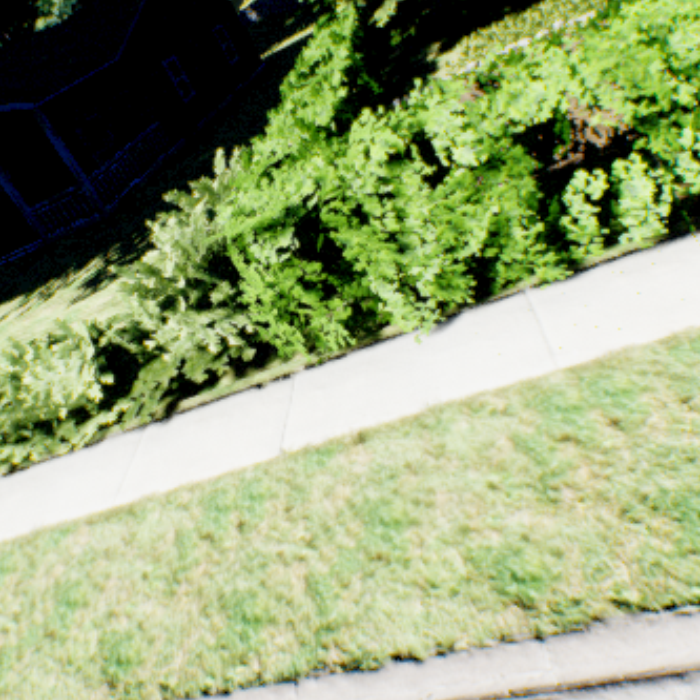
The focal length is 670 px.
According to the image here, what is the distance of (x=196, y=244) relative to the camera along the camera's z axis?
7.71 m

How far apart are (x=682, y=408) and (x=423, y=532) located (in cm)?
169

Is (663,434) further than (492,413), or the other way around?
(492,413)

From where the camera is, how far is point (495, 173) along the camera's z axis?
212 inches

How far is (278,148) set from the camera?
24.5 feet

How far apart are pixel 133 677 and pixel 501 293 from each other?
162 inches

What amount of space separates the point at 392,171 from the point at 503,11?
12305 mm

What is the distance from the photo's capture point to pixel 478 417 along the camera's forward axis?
4.98 meters

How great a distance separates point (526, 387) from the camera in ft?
16.4

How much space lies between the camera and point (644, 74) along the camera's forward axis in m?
4.96

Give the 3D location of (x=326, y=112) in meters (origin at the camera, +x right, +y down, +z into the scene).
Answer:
(-0.28, -2.67, 7.34)

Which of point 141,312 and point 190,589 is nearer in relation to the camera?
point 190,589

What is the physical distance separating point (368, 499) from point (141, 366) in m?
4.05

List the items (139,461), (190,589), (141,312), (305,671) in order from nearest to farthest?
(305,671)
(190,589)
(139,461)
(141,312)

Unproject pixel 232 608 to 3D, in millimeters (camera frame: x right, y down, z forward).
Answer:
(-799, 1670, 4519)

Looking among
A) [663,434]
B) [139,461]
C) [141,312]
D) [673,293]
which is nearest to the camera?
[663,434]

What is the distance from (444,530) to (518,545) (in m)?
0.46

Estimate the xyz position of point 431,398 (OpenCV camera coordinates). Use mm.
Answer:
(593, 348, 5374)

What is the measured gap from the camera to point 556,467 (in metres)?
4.35

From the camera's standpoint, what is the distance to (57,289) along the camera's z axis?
14.0 meters

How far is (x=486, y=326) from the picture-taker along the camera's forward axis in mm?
5814

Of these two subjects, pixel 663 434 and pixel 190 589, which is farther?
pixel 190 589

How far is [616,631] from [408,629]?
1.03 meters
